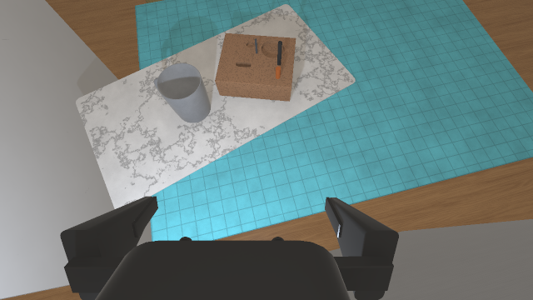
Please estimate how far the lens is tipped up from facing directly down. 21°
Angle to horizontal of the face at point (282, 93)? 90°
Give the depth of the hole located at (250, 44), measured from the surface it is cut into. 6 millimetres
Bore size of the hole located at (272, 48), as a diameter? 55 millimetres
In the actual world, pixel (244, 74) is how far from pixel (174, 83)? 158 millimetres
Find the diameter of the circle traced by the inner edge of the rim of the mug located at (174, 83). 86 millimetres
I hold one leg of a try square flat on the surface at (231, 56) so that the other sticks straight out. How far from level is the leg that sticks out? 90°
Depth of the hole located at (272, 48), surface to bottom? 10 millimetres
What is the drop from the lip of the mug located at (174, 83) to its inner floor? 104 millimetres
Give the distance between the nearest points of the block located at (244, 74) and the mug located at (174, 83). 26 millimetres
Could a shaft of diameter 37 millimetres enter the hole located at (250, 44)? nope
